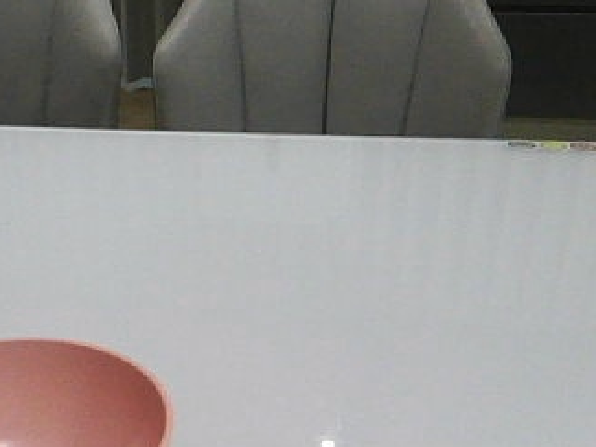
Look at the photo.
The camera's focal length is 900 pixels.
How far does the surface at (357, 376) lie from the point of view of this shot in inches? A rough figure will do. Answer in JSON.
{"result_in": 19}
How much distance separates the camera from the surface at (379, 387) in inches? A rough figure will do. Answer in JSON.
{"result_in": 19}
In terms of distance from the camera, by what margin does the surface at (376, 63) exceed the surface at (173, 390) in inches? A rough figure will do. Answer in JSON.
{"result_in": 33}
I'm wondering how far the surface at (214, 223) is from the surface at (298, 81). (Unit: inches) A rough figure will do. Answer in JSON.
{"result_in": 27}
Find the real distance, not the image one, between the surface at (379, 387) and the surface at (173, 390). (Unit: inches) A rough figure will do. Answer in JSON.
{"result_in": 4}
